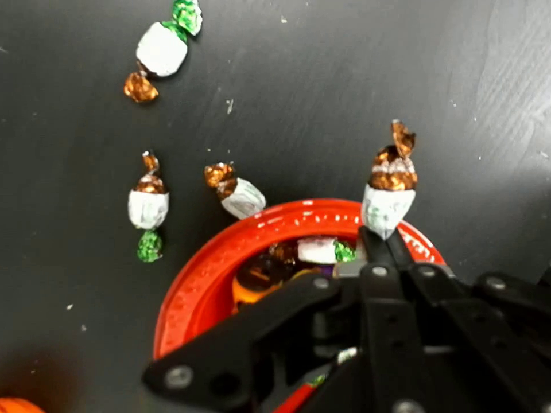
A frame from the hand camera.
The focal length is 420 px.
the red bowl at 297,220 / the wrapped candy at 388,201 distance: 7 centimetres
the red bowl at 297,220 depth (from camera): 21 centimetres
camera-to-surface at 130,304 distance: 27 centimetres
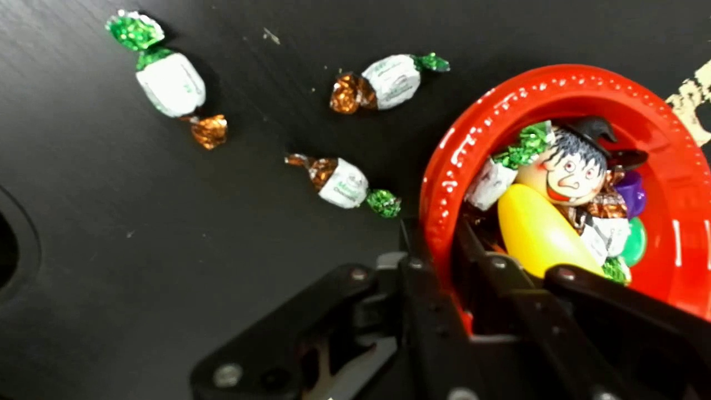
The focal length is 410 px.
the black table at 222,250 / the candy at 344,183 distance: 8 centimetres
the surface at 362,203 depth (from camera): 22 centimetres
camera-to-yellow egg at 544,228 distance: 16 centimetres
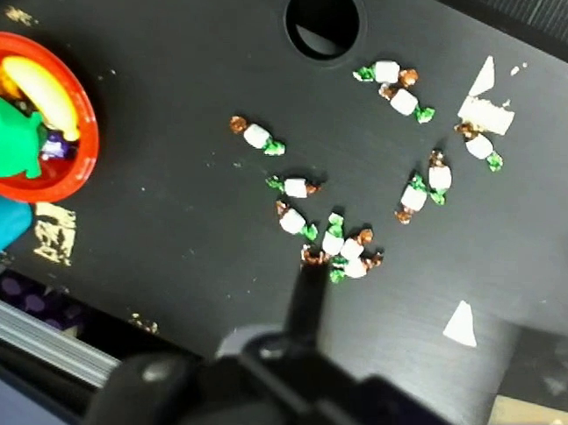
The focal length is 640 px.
the table at 168,10 / the surface at 303,166 distance: 20 centimetres
the table at 168,10 depth (from camera): 66 centimetres
camera-to-surface at 307,119 distance: 66 centimetres
